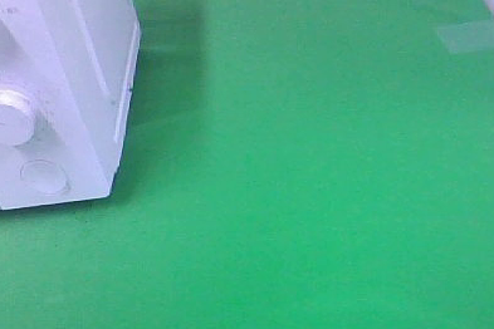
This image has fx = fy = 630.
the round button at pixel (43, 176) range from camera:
505mm
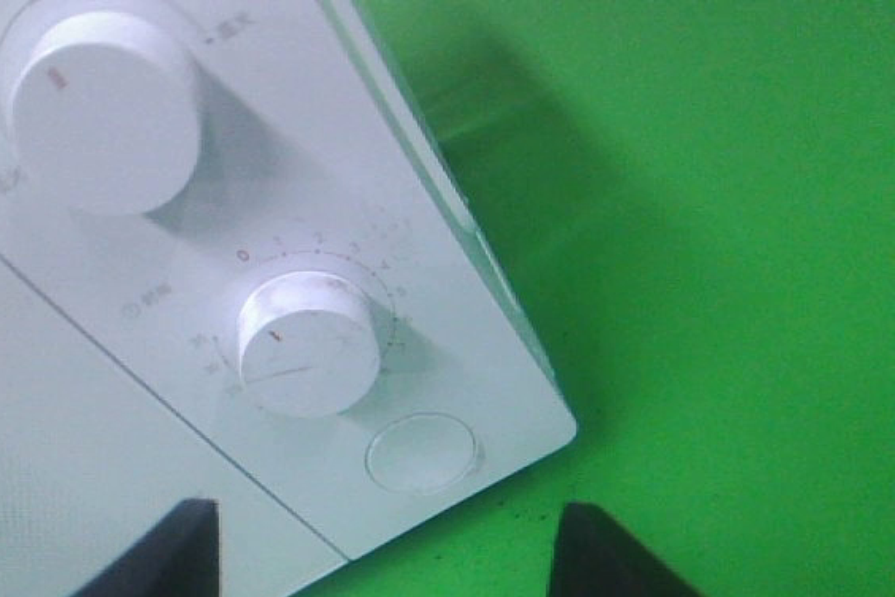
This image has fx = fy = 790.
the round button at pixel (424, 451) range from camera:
249mm
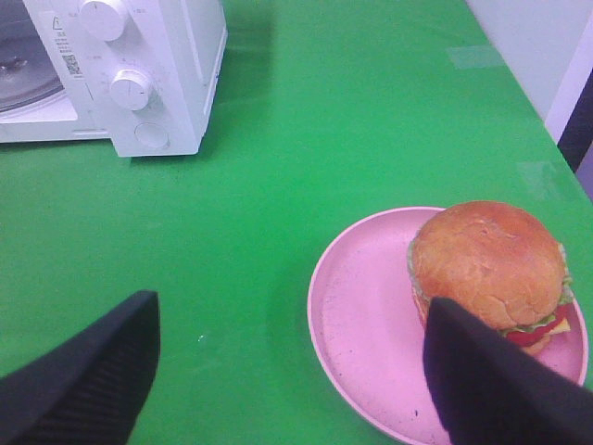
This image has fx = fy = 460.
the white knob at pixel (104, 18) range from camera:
392mm
